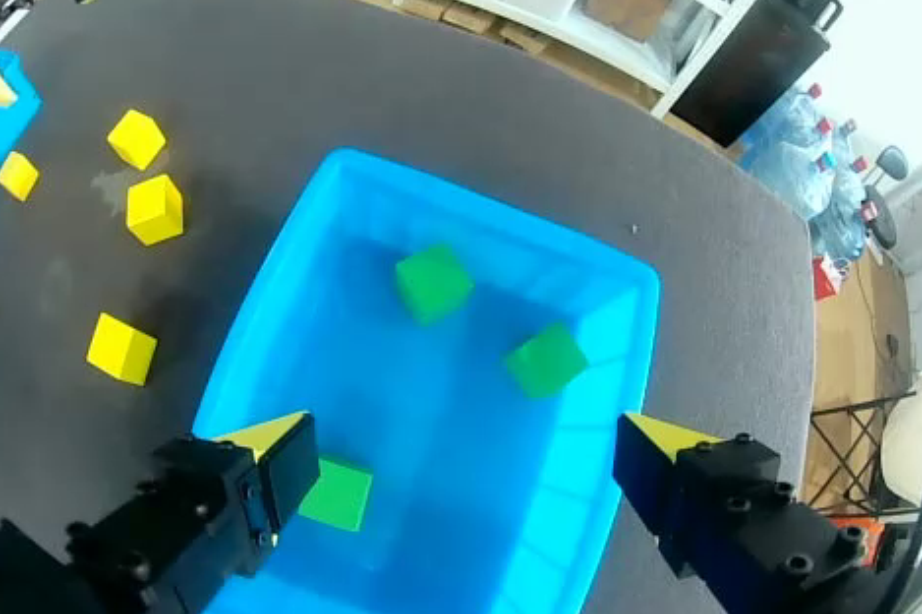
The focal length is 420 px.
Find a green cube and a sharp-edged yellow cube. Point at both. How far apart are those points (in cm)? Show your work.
Green cube: at (549, 361), depth ~ 20.1 cm
Sharp-edged yellow cube: at (138, 140), depth ~ 20.7 cm
Gap in the image plane ~ 30.8 cm
Depth gap = 20.7 - 20.1 = 0.6 cm
Distance = sqrt(gap in the image plane**2 + depth gap**2) = sqrt(30.8**2 + 0.6**2) = 30.8 cm
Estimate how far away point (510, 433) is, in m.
0.214
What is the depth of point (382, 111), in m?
0.279
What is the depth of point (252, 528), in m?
0.063
